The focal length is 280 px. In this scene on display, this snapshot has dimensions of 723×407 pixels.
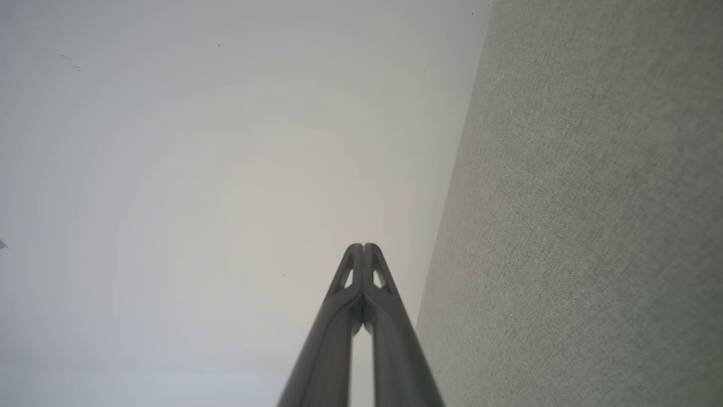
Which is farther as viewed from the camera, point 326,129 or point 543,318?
point 326,129

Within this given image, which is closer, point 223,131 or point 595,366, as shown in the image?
point 595,366

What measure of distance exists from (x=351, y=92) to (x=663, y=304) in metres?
0.506

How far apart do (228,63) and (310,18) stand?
159 millimetres

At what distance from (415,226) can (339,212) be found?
18.0cm

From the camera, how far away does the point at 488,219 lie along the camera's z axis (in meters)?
0.226

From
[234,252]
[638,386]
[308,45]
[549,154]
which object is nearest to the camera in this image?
[638,386]

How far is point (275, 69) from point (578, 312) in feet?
1.749

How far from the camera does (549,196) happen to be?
0.154m

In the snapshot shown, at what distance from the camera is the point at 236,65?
0.476m

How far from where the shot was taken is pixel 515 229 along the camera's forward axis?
0.613 feet

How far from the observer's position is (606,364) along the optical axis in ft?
0.393

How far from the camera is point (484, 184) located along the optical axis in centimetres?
23.5

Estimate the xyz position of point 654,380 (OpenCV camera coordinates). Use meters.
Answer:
(0.111, 0.060, 0.099)

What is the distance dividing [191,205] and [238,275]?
0.194 m

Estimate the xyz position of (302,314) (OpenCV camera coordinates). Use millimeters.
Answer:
(-162, 246, 747)

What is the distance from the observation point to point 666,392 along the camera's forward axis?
0.094 metres

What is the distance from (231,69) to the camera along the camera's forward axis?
0.479 meters

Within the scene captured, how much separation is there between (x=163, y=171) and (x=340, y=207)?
1.171 feet

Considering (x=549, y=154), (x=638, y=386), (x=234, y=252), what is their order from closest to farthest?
(x=638, y=386), (x=549, y=154), (x=234, y=252)

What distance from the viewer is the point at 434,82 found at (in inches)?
19.70

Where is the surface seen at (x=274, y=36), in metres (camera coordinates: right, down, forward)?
(-0.146, -0.309, 0.458)

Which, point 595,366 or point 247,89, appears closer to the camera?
point 595,366
